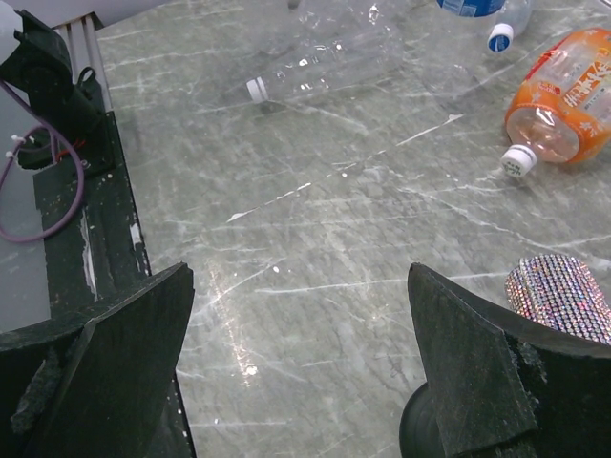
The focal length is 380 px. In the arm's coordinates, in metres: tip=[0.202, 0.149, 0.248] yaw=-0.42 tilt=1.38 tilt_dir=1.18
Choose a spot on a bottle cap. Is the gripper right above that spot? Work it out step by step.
Bottle cap: pixel (255, 86)
Spot straight below the gripper: (340, 366)
Gap right in the image ~ -0.099 m
Gap up in the image ~ 0.339 m
Image right, in the arm's axes = (cos(yaw), sin(yaw)) = (cos(-0.42), sin(-0.42)) = (0.913, -0.408)
Image up, in the arm's axes = (-sin(yaw), cos(yaw)) = (0.408, 0.913)
Move = gap right * image right + gap up * image up = -0.099 * (0.913, -0.408) + 0.339 * (0.408, 0.913) = (0.048, 0.350) m
Goal = tip + move = (0.202, 0.149) + (0.048, 0.350) = (0.250, 0.499) m
Length of the move = sqrt(0.048**2 + 0.350**2) = 0.353 m
Lined up (within 0.02 m)? 0.353 >= 0.02, so no
